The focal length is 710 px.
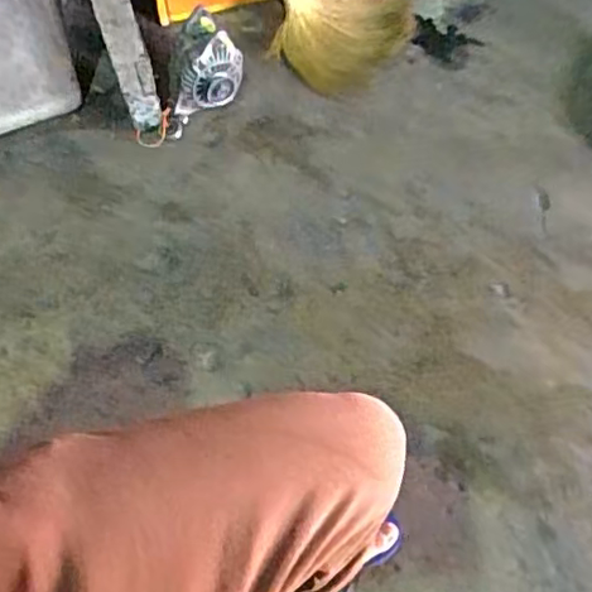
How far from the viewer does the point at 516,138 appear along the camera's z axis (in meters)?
1.392

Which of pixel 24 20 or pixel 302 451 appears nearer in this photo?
pixel 302 451

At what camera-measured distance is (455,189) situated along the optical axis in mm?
1316

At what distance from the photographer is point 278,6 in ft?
4.991

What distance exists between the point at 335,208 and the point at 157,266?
33.4 cm

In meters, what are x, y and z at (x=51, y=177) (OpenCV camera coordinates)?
(-0.484, -0.233, 1.359)

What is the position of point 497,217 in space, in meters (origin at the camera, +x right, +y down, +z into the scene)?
(0.351, -0.138, 1.283)

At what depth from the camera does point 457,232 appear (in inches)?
49.24

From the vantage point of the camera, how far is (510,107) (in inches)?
56.75

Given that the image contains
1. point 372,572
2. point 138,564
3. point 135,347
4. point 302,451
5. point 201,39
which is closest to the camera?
point 138,564

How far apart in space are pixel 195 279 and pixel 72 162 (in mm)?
395

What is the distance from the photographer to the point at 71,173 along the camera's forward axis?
1.362 meters

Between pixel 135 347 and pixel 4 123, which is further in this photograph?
pixel 4 123

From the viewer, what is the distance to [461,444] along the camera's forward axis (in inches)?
41.33

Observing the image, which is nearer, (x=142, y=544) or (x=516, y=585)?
(x=142, y=544)

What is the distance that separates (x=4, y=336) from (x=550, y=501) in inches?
34.48

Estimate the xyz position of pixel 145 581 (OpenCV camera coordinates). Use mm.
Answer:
(-89, 167, 412)

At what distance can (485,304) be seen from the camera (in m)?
1.181

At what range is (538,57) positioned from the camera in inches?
59.05

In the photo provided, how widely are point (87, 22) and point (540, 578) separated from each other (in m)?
1.237

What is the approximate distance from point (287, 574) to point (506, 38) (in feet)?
4.506

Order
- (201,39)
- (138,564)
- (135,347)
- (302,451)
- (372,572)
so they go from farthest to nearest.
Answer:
(201,39)
(135,347)
(372,572)
(302,451)
(138,564)

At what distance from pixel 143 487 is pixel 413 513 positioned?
2.110 ft
